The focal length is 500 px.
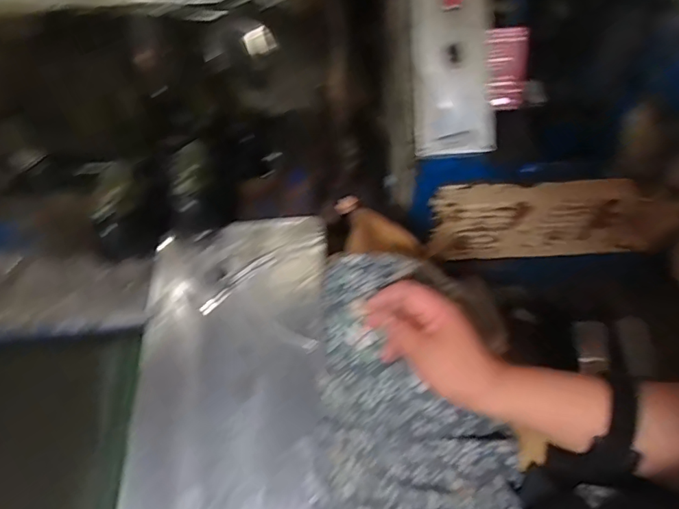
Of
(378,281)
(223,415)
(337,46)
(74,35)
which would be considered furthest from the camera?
(74,35)

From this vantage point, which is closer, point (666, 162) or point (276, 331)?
point (276, 331)

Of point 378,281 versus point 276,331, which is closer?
point 378,281

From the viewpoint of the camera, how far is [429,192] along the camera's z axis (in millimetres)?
1036

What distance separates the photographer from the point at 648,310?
1.41 m

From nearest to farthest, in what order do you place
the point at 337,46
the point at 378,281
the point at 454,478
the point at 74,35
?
the point at 454,478
the point at 378,281
the point at 337,46
the point at 74,35

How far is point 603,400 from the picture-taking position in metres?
0.39

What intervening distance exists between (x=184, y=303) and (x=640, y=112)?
2.738 ft

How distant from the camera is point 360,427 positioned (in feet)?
1.50

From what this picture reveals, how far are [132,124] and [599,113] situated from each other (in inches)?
35.51

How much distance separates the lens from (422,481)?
43.9 centimetres

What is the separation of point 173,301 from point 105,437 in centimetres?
16.9

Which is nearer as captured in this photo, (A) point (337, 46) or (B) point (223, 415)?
(B) point (223, 415)

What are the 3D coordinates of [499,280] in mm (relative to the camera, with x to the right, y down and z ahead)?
(457, 72, 1449)

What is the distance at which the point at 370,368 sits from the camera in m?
0.48

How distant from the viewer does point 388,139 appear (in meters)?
1.19

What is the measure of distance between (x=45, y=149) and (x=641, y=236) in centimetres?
127.4

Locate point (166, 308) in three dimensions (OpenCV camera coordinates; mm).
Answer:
(-215, 66, 627)

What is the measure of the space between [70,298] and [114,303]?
0.07 meters

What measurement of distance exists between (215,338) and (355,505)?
24.5 cm

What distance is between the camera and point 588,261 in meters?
1.33

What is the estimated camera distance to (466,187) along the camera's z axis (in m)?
0.99

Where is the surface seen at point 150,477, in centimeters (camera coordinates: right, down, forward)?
(-20.0, 23.4, 54.8)
